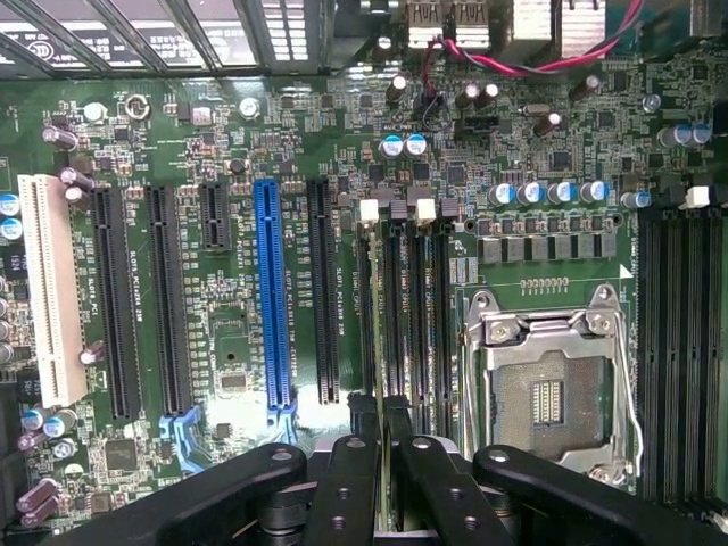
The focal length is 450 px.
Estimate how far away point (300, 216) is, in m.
0.183
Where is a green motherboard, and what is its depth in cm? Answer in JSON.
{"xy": [229, 137], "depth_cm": 17.8}
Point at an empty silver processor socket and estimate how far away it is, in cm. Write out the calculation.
Position in the image: (546, 393)
Opposite edges: (462, 385), (630, 385)
Size in the image = 630 - 462 = 168 px
Real size ≈ 7.7 cm
Distance = focal length × real size / size in the image = 450 × 7.7 / 168 = 20.6 cm
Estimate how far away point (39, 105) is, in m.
0.170
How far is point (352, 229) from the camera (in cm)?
18.5
